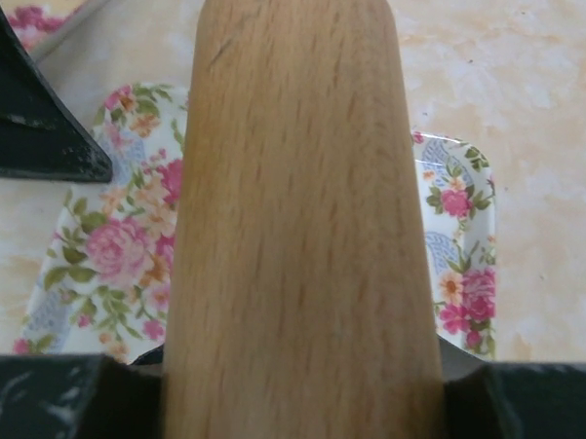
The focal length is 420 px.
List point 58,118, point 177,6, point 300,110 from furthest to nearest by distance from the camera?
point 177,6 → point 58,118 → point 300,110

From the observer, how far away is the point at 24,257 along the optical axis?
0.22 meters

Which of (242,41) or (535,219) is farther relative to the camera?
(535,219)

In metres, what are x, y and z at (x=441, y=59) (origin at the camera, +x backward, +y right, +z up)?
(-0.268, 0.097, 0.105)

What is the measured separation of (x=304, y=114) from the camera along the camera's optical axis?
0.239 feet

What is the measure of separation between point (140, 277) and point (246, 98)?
159 mm

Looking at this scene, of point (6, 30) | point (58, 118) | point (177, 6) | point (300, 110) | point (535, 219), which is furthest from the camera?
point (177, 6)

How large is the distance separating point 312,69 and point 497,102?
0.23 metres

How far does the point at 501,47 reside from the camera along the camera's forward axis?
275 millimetres

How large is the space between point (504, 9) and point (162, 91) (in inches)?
9.45

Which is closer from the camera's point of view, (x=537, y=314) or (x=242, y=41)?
(x=242, y=41)

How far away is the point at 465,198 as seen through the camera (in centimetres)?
23.8

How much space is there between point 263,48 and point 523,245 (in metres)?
0.21

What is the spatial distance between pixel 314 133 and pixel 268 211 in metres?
0.02

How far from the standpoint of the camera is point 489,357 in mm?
200

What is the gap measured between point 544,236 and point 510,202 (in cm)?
2.7

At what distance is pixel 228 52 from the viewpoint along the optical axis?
8.6 centimetres

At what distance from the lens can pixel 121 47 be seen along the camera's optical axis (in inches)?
10.07

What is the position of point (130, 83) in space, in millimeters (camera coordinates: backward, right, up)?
(-249, -93, 79)

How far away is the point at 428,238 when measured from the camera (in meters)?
0.23

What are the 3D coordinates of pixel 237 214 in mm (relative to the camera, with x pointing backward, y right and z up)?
(-65, -8, 1)

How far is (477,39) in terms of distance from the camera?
0.902 ft

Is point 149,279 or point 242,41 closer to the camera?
point 242,41
